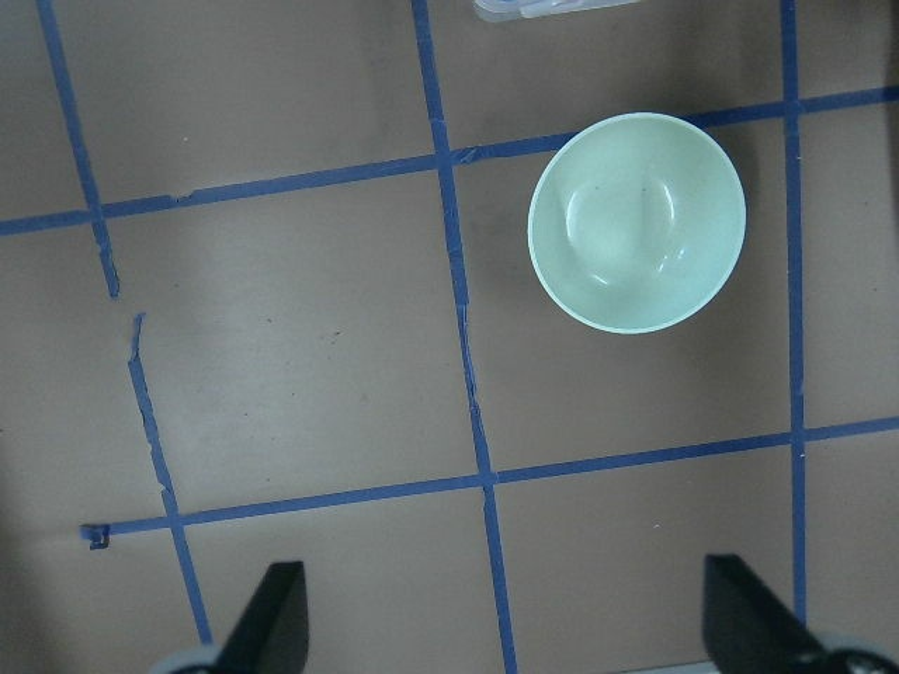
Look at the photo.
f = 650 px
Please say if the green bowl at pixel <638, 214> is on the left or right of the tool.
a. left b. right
b
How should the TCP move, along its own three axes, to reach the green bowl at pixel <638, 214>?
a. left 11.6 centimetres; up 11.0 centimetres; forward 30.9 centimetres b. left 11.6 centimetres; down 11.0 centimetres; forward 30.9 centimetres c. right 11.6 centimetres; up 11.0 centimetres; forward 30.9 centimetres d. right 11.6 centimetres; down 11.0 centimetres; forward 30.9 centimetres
c
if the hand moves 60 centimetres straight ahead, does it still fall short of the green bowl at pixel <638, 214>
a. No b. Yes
a
